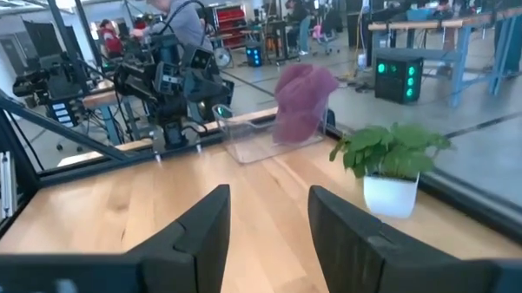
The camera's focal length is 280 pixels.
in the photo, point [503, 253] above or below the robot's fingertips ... below
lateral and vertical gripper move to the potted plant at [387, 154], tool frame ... right: 17 centimetres / down: 7 centimetres
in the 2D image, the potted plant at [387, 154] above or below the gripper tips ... above
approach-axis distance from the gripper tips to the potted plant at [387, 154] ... 24 centimetres
